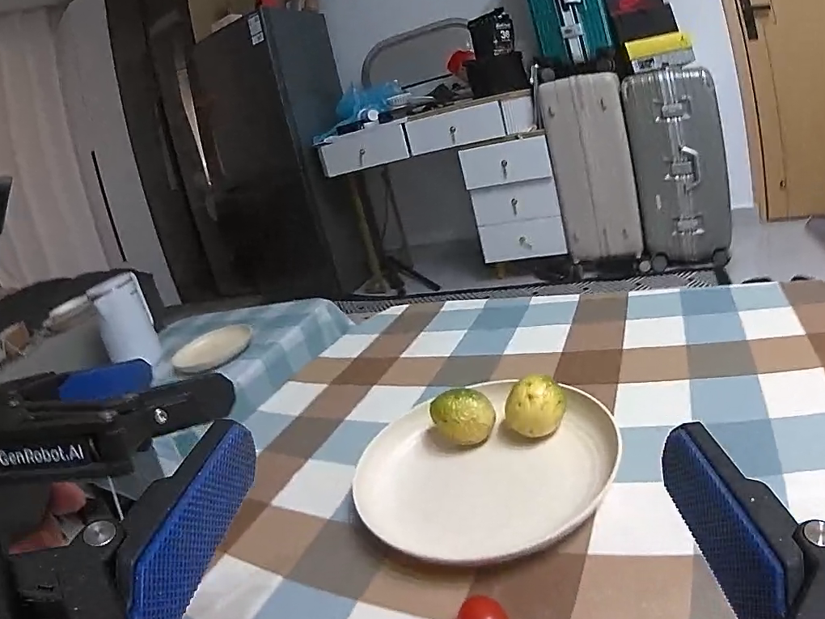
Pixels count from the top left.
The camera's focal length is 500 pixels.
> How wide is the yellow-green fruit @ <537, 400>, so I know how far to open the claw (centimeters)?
In reality, the yellow-green fruit @ <537, 400> is 4.5 centimeters wide.
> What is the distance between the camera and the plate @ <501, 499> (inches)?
The distance between the lens and the plate @ <501, 499> is 13.0 inches.
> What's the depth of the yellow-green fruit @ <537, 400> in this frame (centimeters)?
The camera sees the yellow-green fruit @ <537, 400> at a depth of 36.6 centimeters.
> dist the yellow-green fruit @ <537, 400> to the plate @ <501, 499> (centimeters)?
The actual distance between the yellow-green fruit @ <537, 400> and the plate @ <501, 499> is close to 8.0 centimeters.
